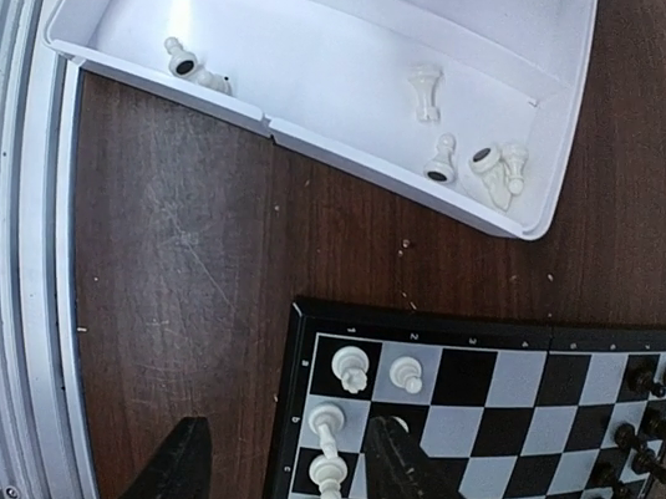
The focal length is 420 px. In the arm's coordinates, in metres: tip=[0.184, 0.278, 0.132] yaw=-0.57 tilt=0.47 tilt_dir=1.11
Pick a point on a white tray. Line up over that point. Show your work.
White tray: at (318, 42)
Going straight down, the gripper lands at: (299, 339)
Offset right in the picture ≈ 0.012 m
Offset up in the picture ≈ 0.152 m
Picture right, in the arm's axes = (cos(yaw), sin(yaw)) = (cos(-0.57), sin(-0.57)) = (0.842, -0.540)
Picture up, in the arm's axes = (-sin(yaw), cos(yaw)) = (0.540, 0.842)
Move = offset right × picture right + offset up × picture up = 0.012 × (0.842, -0.540) + 0.152 × (0.540, 0.842) = (0.092, 0.122) m
New position = tip + move = (0.184, 0.278) + (0.092, 0.122) = (0.276, 0.400) m
Length of the move = √(0.092² + 0.122²) = 0.153 m
Lined up already (within 0.02 m)? 0.153 ≥ 0.02, so no
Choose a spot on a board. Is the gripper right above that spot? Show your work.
Board: at (519, 407)
Going straight down, the gripper lands at: (299, 339)
Offset right in the picture ≈ 0.120 m
Offset up in the picture ≈ -0.048 m
Picture right, in the arm's axes = (cos(yaw), sin(yaw)) = (cos(-0.57), sin(-0.57)) = (0.842, -0.540)
Picture up, in the arm's axes = (-sin(yaw), cos(yaw)) = (0.540, 0.842)
Move = offset right × picture right + offset up × picture up = 0.120 × (0.842, -0.540) + (-0.048) × (0.540, 0.842) = (0.075, -0.105) m
New position = tip + move = (0.184, 0.278) + (0.075, -0.105) = (0.259, 0.173) m
Length of the move = √(0.075² + (-0.105)²) = 0.129 m
Lined up (within 0.02 m)? 0.129 ≥ 0.02, so no
